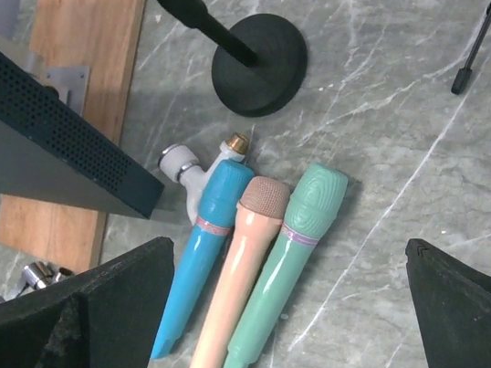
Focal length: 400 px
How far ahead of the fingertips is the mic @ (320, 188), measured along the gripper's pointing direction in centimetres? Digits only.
14.3

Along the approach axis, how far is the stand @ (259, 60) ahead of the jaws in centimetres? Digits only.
28.8

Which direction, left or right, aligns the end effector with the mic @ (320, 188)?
right

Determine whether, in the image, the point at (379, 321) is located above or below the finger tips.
below

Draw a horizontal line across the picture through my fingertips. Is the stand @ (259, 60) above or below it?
above

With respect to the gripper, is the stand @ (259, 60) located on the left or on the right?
left

